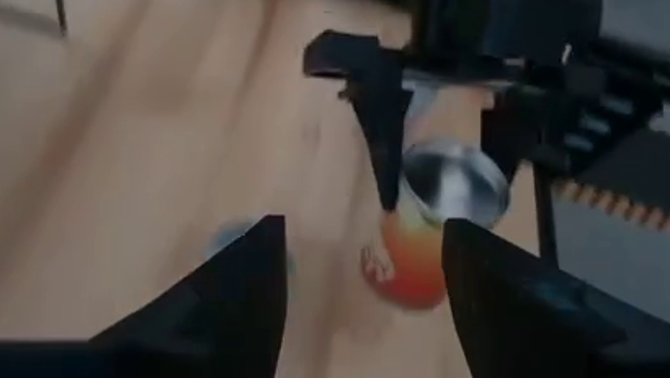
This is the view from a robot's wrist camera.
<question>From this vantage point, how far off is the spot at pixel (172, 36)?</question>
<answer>56.1 cm</answer>
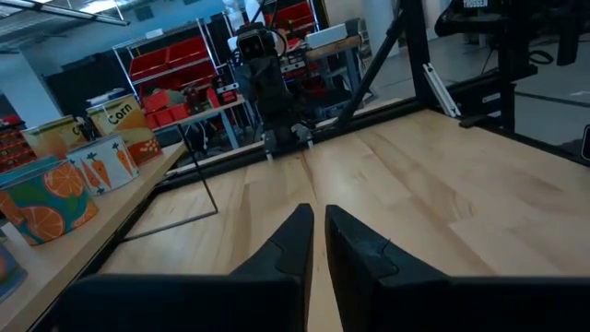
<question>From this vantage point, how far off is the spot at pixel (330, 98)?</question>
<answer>279.1 cm</answer>
